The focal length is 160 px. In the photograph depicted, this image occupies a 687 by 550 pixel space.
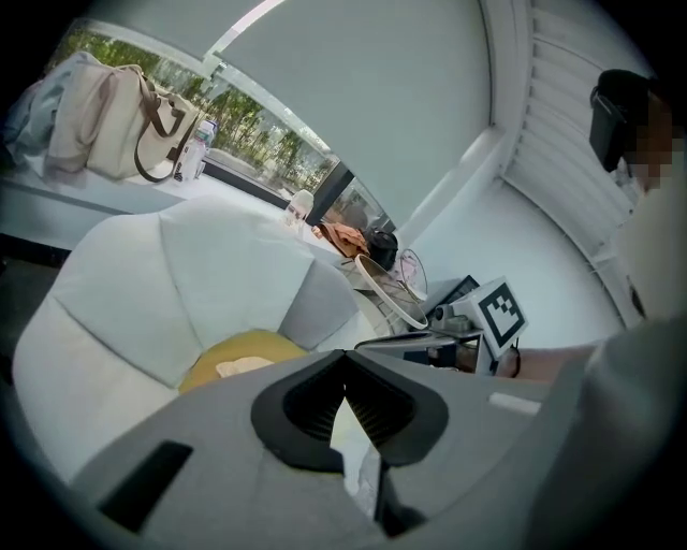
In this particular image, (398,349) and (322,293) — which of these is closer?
(398,349)

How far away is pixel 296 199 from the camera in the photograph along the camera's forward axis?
627 millimetres

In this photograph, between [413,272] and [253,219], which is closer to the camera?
[253,219]

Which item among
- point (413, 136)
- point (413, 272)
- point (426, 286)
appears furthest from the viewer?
point (426, 286)

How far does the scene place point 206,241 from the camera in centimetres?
31.2

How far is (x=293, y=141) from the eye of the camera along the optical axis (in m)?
0.843

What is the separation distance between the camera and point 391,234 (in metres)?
1.364

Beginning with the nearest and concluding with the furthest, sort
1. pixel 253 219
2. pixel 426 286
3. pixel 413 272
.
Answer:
pixel 253 219
pixel 413 272
pixel 426 286

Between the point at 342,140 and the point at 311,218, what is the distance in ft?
1.545

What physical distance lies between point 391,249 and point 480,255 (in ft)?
5.615

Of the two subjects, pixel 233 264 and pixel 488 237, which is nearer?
pixel 233 264

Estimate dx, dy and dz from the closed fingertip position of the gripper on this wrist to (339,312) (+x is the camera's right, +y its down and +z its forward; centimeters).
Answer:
(-2.1, 9.9, 47.3)

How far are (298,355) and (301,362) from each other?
1.497 ft

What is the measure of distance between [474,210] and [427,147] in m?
1.763

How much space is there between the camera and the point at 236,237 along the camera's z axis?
379 millimetres

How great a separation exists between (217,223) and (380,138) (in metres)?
0.893

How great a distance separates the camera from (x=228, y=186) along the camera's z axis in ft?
1.880

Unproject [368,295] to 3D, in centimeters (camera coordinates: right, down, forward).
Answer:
(21.1, 21.2, 133.1)

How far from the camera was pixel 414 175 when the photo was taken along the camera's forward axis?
1.120 m

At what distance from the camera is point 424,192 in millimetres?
1393

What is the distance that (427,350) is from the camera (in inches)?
5.53

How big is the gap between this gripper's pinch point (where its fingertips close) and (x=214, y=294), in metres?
0.389

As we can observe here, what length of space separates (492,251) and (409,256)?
5.213 ft

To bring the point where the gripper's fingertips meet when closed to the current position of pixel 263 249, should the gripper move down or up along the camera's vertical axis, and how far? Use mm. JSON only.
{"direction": "up", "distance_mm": 114}

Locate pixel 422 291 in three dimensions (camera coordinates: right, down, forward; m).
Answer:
(0.812, 0.218, 1.567)

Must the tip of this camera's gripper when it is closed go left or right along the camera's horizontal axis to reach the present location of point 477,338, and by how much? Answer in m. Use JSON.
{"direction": "right", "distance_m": 0.119}

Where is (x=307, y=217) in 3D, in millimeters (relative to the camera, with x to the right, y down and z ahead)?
(-220, -325, 957)
